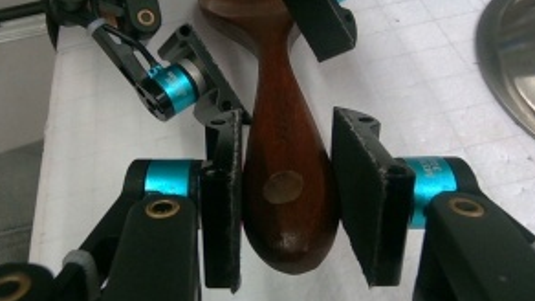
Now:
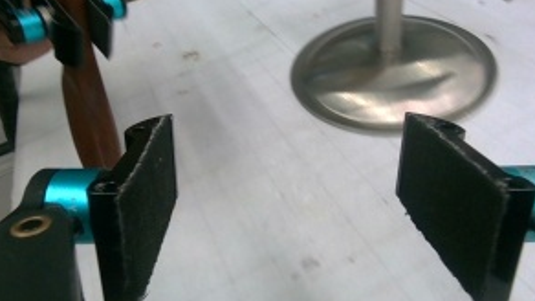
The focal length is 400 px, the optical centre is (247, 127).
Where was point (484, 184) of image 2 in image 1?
on the gripper
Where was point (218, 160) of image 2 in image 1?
hidden
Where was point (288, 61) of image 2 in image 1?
[470, 11]
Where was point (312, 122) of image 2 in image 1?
[511, 132]
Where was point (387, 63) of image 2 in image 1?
out of view
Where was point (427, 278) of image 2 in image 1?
out of view
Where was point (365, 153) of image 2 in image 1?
out of view
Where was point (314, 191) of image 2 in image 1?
hidden
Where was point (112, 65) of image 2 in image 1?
out of view
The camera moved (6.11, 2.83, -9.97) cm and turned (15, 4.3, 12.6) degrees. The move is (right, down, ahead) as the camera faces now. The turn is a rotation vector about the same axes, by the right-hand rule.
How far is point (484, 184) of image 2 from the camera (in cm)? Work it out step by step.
Same point in image 1: it moves with the camera, so can't triangulate
Estimated depth: about 7.2 cm
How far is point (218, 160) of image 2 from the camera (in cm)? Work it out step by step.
Same point in image 1: hidden, so can't triangulate
Estimated depth: about 27.3 cm
